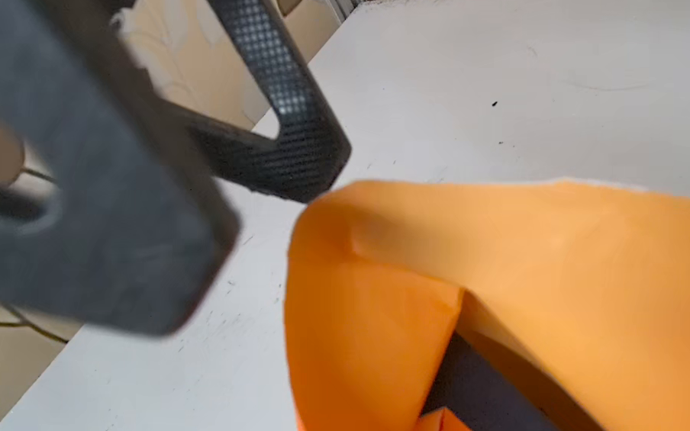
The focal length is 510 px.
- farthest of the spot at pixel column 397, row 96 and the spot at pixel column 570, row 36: the spot at pixel column 397, row 96
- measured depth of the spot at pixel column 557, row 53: 16 in
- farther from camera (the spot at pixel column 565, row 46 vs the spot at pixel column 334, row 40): the spot at pixel column 334, row 40
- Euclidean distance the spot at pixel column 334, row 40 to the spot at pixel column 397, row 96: 8 in
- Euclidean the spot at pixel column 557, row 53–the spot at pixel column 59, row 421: 20 in
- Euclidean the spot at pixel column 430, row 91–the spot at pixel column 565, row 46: 5 in
